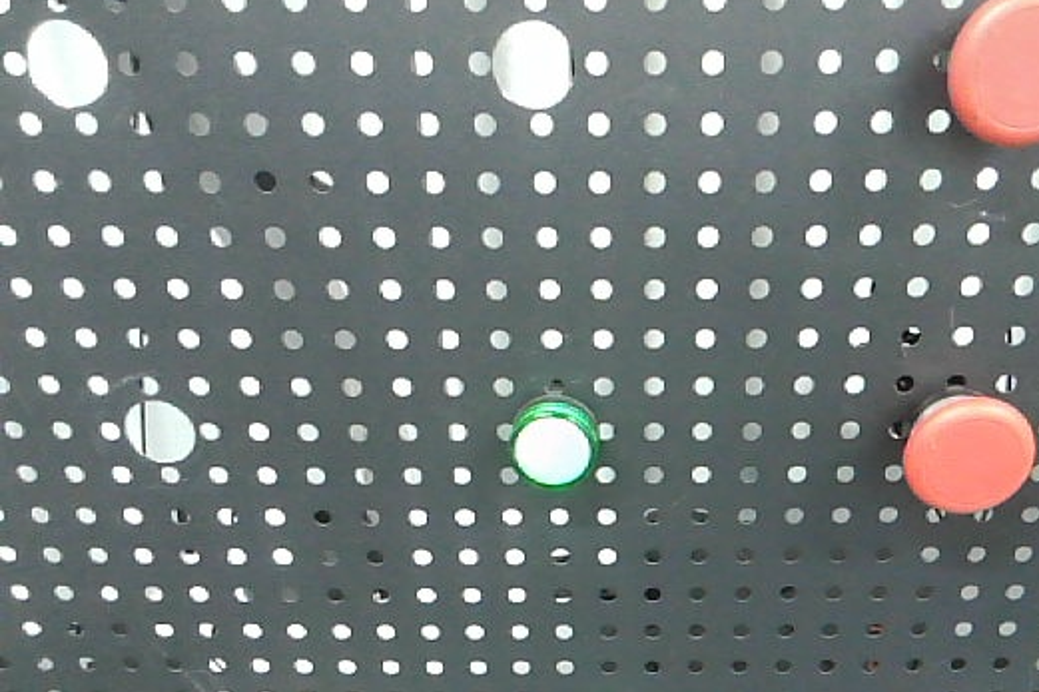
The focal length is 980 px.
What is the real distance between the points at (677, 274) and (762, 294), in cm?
2.7
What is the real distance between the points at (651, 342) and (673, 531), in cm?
6.7
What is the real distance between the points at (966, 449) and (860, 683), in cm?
11.0
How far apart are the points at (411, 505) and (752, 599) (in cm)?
12.1
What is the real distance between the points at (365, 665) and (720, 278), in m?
0.190
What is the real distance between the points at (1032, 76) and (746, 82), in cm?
7.3
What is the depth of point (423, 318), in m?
0.298
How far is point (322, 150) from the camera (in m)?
0.277
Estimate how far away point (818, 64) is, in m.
0.269
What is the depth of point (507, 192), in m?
0.282
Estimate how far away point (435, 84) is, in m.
0.270
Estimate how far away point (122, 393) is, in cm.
31.2
